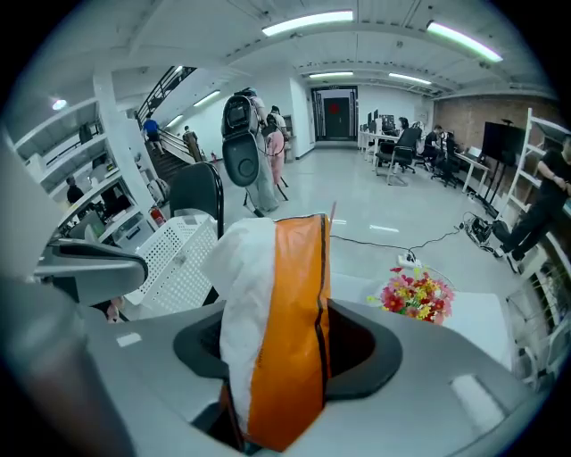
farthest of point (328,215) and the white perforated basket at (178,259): point (328,215)
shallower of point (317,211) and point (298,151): point (317,211)
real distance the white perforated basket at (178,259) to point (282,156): 1.66 m
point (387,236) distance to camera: 1.04 m
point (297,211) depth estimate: 1.54 m
